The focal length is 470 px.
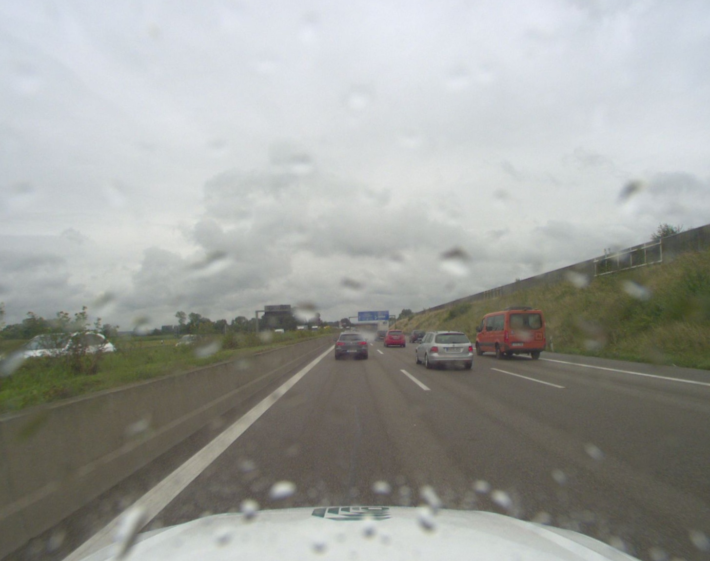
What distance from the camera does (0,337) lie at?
6.85 m

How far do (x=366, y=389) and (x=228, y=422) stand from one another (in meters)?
4.96

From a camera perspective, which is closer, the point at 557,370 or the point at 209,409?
the point at 209,409

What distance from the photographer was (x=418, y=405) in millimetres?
9363

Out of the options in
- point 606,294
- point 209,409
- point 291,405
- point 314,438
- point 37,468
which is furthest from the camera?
point 606,294

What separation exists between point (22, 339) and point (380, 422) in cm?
586

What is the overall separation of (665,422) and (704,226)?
3449 centimetres

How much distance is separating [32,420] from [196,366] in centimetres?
452

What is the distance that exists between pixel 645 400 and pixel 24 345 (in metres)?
11.2

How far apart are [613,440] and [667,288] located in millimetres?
25913

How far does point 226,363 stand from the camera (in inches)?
373

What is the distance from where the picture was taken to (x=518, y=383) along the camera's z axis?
1293cm

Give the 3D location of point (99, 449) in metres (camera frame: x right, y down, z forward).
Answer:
(-2.49, 1.62, 4.40)

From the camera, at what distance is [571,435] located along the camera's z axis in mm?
6492

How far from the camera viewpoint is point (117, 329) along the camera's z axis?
827 cm

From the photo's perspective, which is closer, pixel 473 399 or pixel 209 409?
pixel 209 409

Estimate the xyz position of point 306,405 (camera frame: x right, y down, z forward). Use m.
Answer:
(-1.00, 2.52, 9.39)

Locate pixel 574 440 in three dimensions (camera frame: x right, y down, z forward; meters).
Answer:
(2.96, 2.14, 6.27)

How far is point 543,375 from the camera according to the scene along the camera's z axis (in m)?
14.7

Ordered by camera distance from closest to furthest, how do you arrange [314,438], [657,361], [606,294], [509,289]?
[314,438]
[657,361]
[606,294]
[509,289]

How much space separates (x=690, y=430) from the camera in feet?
22.4

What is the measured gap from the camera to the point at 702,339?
72.1 feet

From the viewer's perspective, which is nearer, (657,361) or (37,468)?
(37,468)
